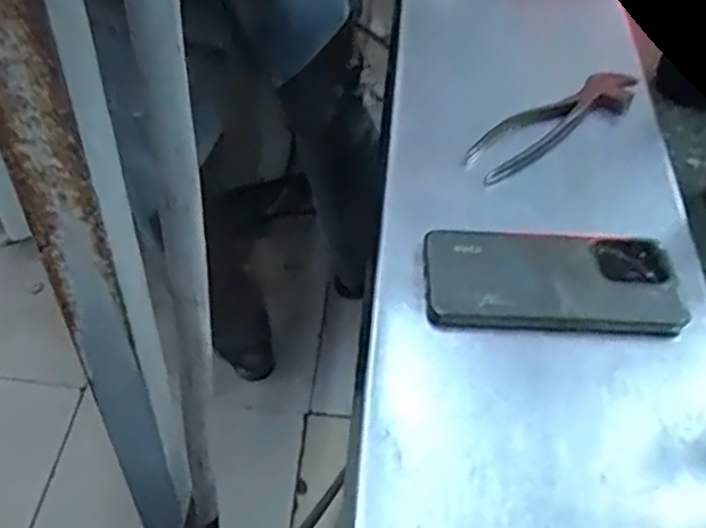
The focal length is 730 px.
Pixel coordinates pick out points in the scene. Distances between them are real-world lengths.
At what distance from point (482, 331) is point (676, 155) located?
0.305 meters

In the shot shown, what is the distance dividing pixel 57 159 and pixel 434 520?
0.884ft

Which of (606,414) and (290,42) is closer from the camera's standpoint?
(606,414)

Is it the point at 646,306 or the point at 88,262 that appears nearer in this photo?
the point at 88,262

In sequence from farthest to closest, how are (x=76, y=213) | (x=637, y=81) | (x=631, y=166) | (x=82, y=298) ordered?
(x=637, y=81) > (x=631, y=166) > (x=82, y=298) > (x=76, y=213)

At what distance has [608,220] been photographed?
56.3 centimetres

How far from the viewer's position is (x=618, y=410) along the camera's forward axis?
442mm

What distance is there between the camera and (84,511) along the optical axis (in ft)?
3.865

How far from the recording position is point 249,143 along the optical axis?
4.903 ft

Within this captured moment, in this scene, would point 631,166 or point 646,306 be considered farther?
point 631,166

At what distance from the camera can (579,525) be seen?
39.5 cm

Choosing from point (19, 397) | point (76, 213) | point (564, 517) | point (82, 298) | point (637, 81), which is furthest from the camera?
point (19, 397)

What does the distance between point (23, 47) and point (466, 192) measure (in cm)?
39.7

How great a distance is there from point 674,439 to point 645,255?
0.450 ft

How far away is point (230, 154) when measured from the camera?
1.490 metres

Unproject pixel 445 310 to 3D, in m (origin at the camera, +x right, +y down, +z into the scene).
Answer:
(0.061, 0.031, 0.484)

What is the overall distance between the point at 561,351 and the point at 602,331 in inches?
1.31

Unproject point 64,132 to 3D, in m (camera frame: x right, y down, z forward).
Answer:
(-0.094, -0.043, 0.239)

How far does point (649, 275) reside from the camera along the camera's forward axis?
499 millimetres

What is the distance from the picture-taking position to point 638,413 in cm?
44.1

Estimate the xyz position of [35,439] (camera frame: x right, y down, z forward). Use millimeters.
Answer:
(-533, 296, 1228)

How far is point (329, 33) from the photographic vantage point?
83.0 centimetres

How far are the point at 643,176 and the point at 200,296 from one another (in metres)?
0.419
